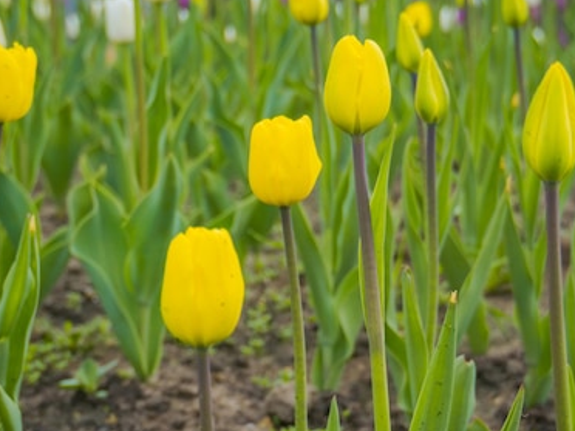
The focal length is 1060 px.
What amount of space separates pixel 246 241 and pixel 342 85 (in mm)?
1193

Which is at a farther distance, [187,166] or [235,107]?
[235,107]

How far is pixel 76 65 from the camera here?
3244 mm

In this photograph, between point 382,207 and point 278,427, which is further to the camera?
point 278,427

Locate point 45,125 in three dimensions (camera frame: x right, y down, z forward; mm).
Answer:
(-575, -213, 2508)

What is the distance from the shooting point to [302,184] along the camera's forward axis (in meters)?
0.97

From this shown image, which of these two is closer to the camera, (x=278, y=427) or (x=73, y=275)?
(x=278, y=427)

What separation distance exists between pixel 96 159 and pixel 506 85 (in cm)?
110

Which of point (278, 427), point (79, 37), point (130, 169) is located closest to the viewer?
point (278, 427)

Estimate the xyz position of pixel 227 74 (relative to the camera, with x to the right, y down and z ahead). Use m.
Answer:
(-0.17, -0.39, 2.94)

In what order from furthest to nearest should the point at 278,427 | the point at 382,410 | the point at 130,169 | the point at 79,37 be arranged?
1. the point at 79,37
2. the point at 130,169
3. the point at 278,427
4. the point at 382,410

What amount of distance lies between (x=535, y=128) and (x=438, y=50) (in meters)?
2.21

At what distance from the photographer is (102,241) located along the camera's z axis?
189 centimetres

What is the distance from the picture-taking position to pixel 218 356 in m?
2.09

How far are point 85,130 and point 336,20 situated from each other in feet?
3.06

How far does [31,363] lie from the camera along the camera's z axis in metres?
2.07

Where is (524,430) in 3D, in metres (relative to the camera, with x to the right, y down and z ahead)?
(0.38, 0.35, 1.72)

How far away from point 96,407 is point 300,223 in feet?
1.74

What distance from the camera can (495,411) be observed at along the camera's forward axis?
1.80 meters

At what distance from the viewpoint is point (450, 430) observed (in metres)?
1.07

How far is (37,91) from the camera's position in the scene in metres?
2.44

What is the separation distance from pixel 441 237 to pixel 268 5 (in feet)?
5.78

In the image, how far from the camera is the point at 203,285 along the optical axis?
0.87 metres
